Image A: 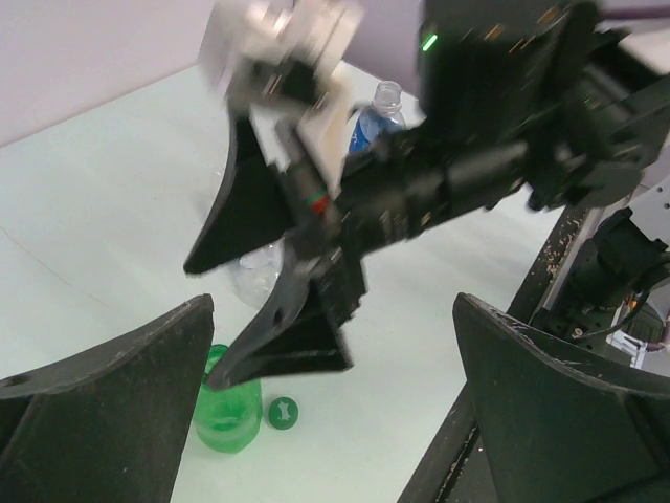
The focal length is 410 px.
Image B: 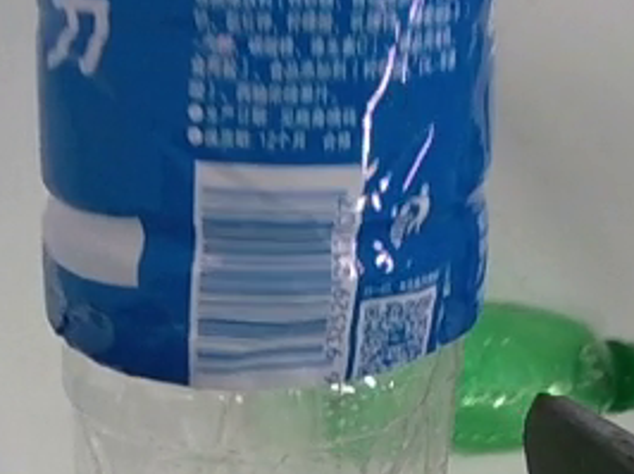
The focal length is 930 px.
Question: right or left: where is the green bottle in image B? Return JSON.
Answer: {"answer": "right"}

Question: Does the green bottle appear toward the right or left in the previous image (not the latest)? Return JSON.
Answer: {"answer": "left"}

